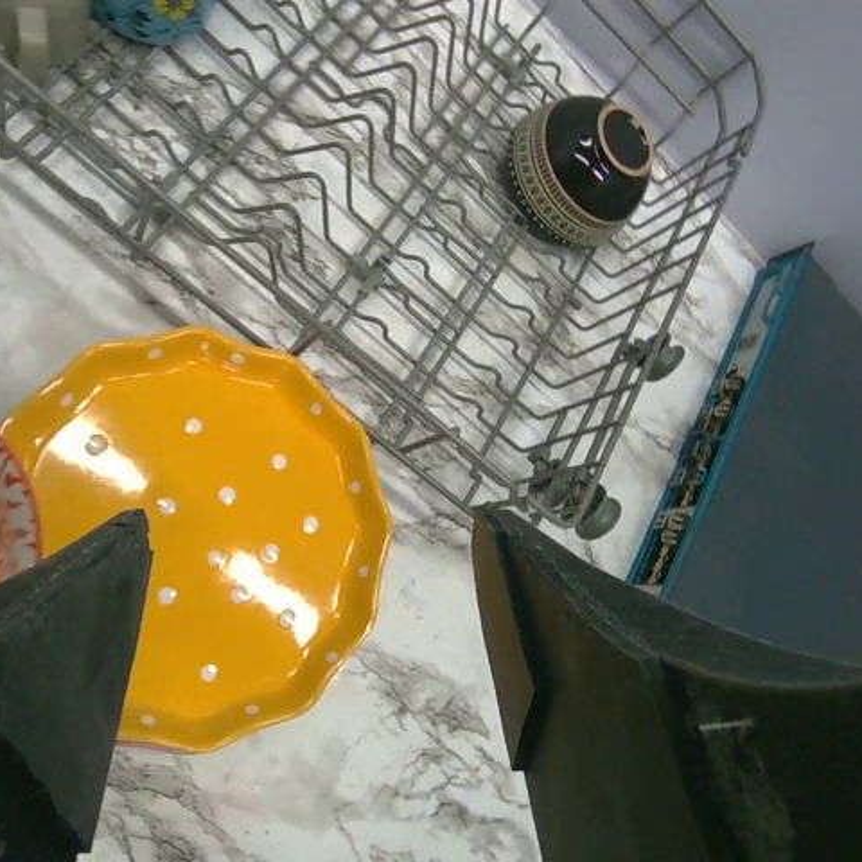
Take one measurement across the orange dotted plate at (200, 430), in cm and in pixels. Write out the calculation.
Actual size ≈ 19.1 cm
Opposite edges: (143, 340), (294, 713)
Size in the image = √((294 - 143)² + (713 - 340)²) = 402 px
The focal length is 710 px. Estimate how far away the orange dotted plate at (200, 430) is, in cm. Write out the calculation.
Distance = focal length × actual size / size in the image = 710 × 19.1 / 402 = 33.7 cm
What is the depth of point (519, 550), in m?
0.122
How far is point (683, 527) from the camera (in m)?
0.500
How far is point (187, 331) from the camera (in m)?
0.344
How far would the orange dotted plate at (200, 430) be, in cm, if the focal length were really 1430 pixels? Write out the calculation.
Distance = focal length × actual size / size in the image = 1430 × 19.1 / 402 = 67.9 cm
